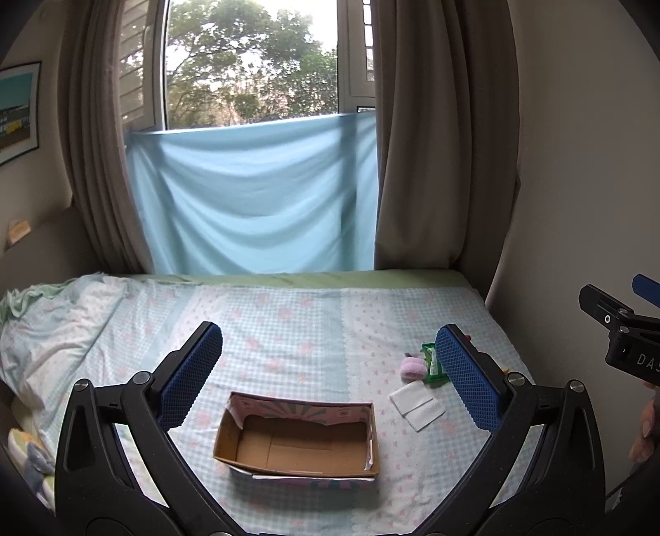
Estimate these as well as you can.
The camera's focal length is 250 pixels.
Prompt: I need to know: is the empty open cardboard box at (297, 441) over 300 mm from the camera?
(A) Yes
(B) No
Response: A

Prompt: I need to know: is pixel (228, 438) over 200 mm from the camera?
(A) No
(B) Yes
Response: B

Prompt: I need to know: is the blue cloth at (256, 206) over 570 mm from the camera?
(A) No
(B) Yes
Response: B

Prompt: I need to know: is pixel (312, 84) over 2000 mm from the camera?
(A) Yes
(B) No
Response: B

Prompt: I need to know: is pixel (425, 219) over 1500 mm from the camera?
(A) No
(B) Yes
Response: A

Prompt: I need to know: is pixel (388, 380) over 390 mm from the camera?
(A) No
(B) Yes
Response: B

